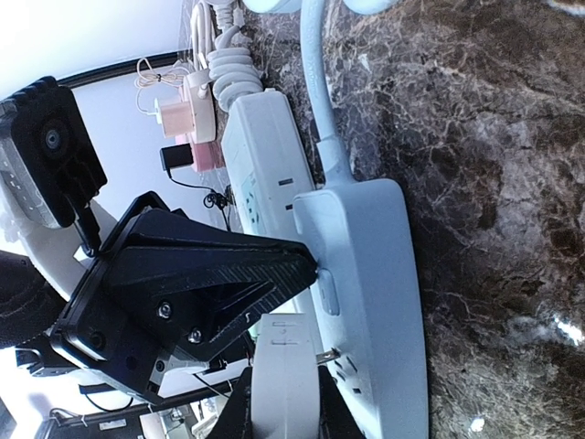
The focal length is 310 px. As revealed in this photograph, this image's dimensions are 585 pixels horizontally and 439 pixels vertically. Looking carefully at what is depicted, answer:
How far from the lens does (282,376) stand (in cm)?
6.9

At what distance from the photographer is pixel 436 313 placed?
0.325 ft

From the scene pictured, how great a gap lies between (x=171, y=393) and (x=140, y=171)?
0.66 meters

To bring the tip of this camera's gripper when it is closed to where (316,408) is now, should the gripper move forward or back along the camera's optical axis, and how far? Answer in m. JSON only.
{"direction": "back", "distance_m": 0.030}

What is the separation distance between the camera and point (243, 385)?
7.9cm

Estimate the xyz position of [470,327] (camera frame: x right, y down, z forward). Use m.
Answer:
(0.059, 0.034, 0.084)

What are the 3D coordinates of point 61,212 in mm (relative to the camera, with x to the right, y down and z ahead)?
(-82, -3, 96)

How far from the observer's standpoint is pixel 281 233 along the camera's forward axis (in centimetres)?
15.7

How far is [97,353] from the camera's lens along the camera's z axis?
0.320ft

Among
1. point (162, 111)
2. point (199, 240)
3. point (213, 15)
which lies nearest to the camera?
point (199, 240)

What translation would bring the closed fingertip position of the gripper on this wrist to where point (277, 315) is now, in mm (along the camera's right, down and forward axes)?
(-3, -19, 11)

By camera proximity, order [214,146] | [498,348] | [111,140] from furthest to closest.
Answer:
[111,140] > [214,146] > [498,348]

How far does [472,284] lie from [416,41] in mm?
74

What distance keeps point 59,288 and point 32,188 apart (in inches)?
2.08

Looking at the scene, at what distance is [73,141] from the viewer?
0.330 feet

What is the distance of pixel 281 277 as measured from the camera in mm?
113

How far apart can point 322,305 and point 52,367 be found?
0.21 metres

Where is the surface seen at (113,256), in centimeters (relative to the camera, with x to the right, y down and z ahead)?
(-7.3, 1.6, 12.0)

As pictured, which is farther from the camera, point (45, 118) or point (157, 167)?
point (157, 167)

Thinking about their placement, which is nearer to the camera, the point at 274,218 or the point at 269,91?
the point at 274,218

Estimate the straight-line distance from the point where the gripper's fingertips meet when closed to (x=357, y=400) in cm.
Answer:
4.2

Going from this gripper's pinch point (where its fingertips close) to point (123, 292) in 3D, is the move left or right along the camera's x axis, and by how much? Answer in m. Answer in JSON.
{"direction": "left", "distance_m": 0.063}

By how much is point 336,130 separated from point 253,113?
2.53 inches

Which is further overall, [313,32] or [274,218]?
[274,218]

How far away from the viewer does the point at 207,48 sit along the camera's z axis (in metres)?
0.30

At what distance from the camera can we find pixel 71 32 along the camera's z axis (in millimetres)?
462

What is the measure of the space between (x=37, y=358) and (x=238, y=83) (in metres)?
0.25
